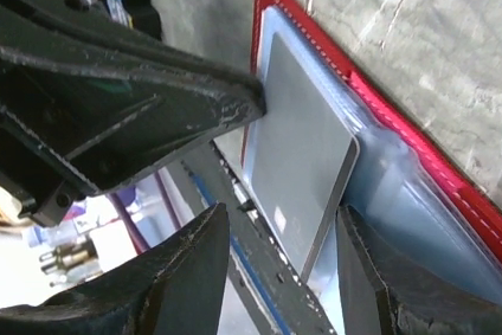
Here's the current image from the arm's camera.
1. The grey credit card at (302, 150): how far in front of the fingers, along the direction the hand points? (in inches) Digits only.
0.8
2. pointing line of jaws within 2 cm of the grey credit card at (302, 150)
Yes.
